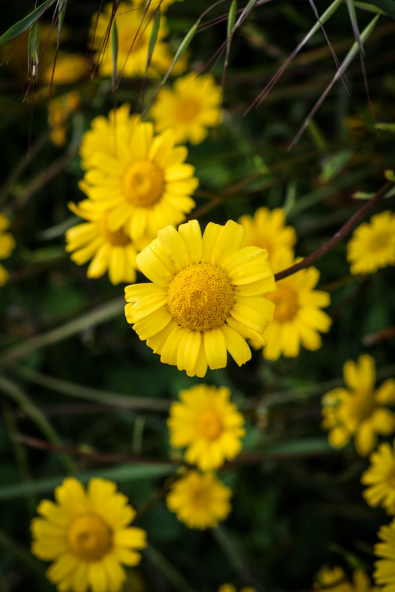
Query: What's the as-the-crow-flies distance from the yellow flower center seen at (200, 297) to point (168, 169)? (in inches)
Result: 3.0in
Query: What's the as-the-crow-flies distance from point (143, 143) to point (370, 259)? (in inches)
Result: 3.9in
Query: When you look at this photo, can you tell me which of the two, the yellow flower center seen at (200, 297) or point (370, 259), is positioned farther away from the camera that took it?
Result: Point (370, 259)
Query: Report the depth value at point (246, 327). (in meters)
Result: 0.223m
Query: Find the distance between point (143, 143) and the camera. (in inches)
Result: 11.4in
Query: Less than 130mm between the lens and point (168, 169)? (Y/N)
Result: N
